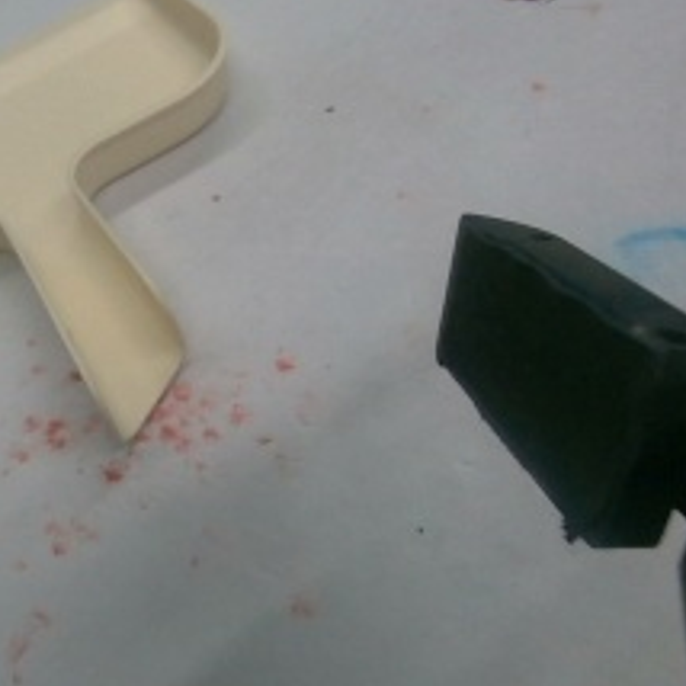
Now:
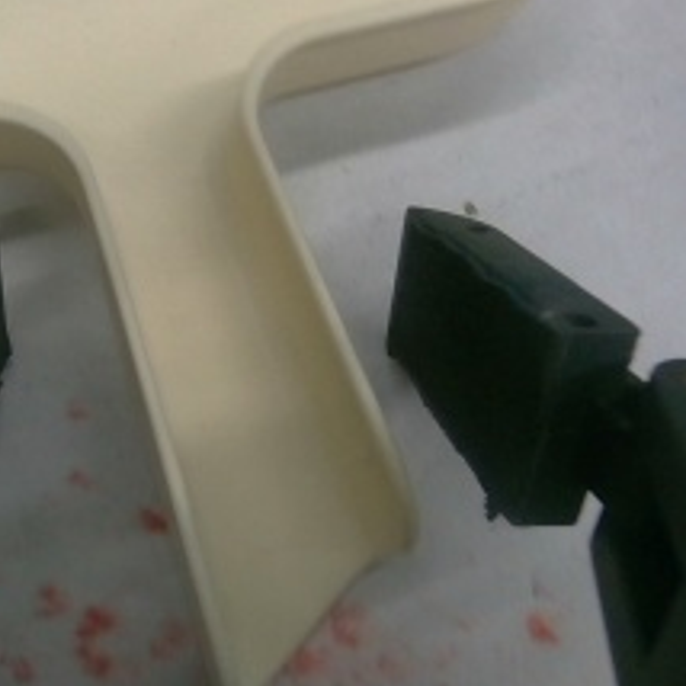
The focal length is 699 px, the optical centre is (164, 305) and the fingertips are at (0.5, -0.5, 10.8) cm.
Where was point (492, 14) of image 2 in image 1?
[204, 102]
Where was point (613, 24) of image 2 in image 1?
[279, 95]
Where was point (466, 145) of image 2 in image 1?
[211, 171]
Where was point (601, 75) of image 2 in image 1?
[276, 118]
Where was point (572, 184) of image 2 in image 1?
[268, 171]
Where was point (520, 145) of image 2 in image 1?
[239, 163]
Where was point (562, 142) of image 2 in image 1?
[260, 154]
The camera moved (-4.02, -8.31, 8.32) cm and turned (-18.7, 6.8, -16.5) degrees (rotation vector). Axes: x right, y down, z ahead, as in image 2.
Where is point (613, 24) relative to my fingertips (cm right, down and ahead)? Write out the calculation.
Same point in image 1: (279, 95)
Lens distortion: small
With the camera's turn undone = (279, 95) rotated by (18.7, -6.8, 16.5) degrees = (305, -143)
Disparity in x = 305 − 613 = -308 px
Pixels from centre = 305 − 164 = 141 px
Depth = (focal length × move right − pixels from centre × move ahead) / disparity = (699 × (-4.02) − 141 × 8.32) / (-308) = (-2809.98 − 1173.12) / (-308) = -3983.1 / (-308) = 12.9 cm
Right of the camera ≈ 8.4 cm
Down from the camera ≈ -5.3 cm
Offset = (right, down, depth) − fingertips = (8.4, -5.3, 12.9) − (0.5, -0.5, 10.8) = (7.9, -4.8, 2.1) cm
Is that point where the fingertips would close? no
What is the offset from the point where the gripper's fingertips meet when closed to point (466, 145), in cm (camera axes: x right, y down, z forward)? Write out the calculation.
Same point in image 1: (211, 171)
Lens distortion: small
With the camera's turn undone = (211, 171) rotated by (18.7, -6.8, 16.5) degrees = (205, -77)
Disparity in x = 205 − 466 = -261 px
Pixels from centre = 205 − 164 = 41 px
Depth = (focal length × move right − pixels from centre × move ahead) / disparity = (699 × (-4.02) − 41 × 8.32) / (-261) = (-2809.98 − 341.12) / (-261) = -3151.1 / (-261) = 12.1 cm
Right of the camera = (x − centre x) × depth / focal length = (466 − 164) × 12.1 / 699 = 5.2 cm
Down from the camera = (y − centre y) × depth / focal length = (145 − 305) × 12.1 / 699 = -2.8 cm
Offset = (right, down, depth) − fingertips = (5.2, -2.8, 12.1) − (0.5, -0.5, 10.8) = (4.7, -2.3, 1.3) cm
Is that point where the fingertips would close? no
